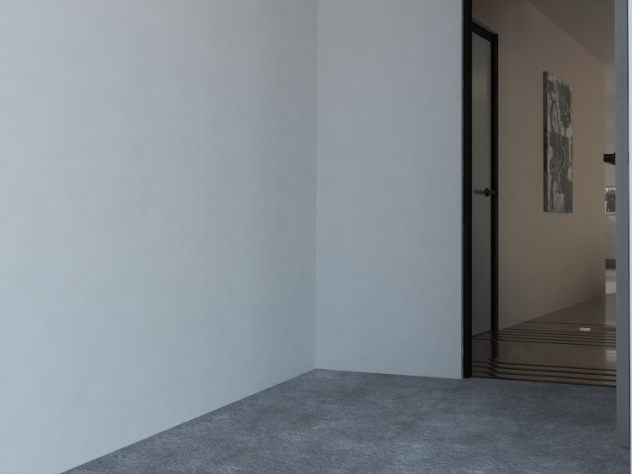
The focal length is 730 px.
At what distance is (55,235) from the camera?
7.38 feet

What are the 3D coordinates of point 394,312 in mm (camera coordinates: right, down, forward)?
(386, 373, 3601)

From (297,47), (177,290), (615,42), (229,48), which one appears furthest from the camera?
(297,47)

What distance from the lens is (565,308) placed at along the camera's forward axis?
20.7ft

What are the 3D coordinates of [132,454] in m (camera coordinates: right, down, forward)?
(-0.57, 0.69, 2.45)

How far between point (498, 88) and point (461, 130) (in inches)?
69.5

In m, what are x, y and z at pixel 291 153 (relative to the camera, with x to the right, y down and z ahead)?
(-0.11, -0.40, 3.53)

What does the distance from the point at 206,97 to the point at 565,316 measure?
3.96 meters

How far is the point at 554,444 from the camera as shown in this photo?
7.83 feet

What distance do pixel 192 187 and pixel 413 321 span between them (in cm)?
132

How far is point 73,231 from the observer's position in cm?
231

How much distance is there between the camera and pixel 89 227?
237cm

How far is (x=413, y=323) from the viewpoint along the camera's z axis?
11.7 ft

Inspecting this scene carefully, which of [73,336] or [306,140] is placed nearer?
[73,336]

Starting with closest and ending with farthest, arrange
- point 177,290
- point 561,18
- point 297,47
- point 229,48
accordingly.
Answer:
1. point 177,290
2. point 229,48
3. point 297,47
4. point 561,18

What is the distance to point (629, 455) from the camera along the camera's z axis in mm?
2247

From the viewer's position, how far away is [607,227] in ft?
41.6

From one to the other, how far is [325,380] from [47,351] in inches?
60.8

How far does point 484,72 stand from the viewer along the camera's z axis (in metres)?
4.92

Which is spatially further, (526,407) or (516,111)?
(516,111)

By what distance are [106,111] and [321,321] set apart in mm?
1732

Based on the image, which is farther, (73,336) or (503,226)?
(503,226)

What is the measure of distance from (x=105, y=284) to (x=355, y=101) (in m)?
1.73
